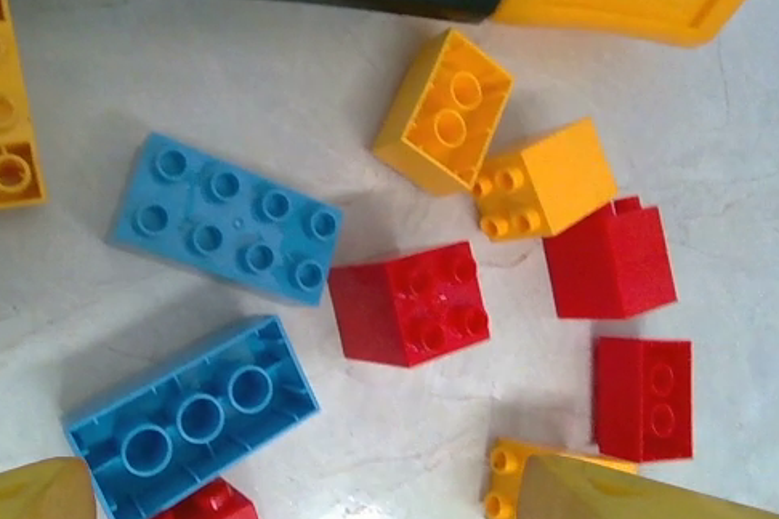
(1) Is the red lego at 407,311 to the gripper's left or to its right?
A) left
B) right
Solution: B) right
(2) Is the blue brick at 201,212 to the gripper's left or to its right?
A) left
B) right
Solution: A) left
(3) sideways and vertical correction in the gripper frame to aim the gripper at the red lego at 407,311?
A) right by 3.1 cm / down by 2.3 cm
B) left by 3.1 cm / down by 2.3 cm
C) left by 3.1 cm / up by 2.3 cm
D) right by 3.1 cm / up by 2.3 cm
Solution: A) right by 3.1 cm / down by 2.3 cm
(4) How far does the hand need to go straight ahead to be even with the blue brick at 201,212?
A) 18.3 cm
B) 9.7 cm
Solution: B) 9.7 cm
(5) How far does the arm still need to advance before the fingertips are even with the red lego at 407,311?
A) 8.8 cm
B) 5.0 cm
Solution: A) 8.8 cm
